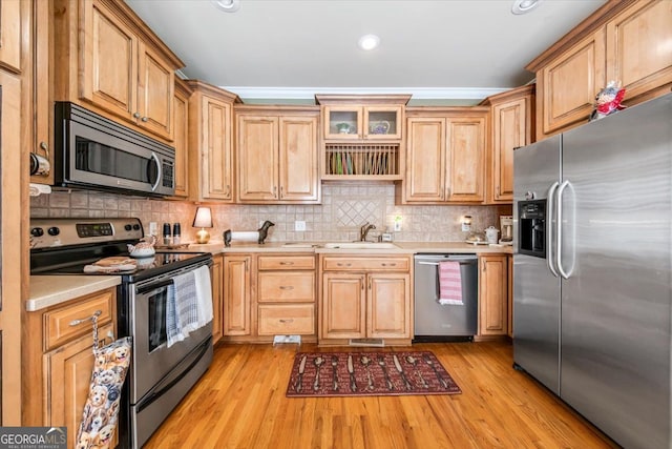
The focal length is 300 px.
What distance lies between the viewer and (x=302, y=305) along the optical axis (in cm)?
282

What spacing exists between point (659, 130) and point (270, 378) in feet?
8.54

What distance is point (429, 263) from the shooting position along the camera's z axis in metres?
2.78

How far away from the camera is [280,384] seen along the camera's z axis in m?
2.13

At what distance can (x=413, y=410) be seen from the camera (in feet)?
6.04

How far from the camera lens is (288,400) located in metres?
1.95

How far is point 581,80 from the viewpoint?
6.94 ft

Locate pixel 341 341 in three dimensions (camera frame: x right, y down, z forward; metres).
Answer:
(0.05, 1.09, 2.78)

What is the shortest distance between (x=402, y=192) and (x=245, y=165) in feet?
5.46

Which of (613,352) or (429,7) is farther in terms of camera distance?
(429,7)

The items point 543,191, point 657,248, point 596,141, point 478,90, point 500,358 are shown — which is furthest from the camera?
point 478,90

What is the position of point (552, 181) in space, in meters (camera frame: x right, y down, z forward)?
(1.36, -0.27, 1.88)

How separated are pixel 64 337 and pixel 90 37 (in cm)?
146

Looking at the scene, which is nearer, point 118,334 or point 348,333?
point 118,334

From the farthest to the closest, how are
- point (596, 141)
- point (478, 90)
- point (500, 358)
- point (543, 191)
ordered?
point (478, 90) > point (500, 358) > point (543, 191) > point (596, 141)

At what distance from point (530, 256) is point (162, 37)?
10.6 ft

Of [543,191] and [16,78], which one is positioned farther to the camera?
[543,191]

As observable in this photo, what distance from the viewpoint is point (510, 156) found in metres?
2.96

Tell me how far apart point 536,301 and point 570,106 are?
1447mm

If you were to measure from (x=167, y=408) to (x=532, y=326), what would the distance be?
2.40m

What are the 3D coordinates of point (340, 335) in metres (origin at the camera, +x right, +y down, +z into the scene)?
(0.04, 1.02, 2.75)

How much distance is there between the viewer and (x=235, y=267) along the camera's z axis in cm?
277

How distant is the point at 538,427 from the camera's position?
169 cm
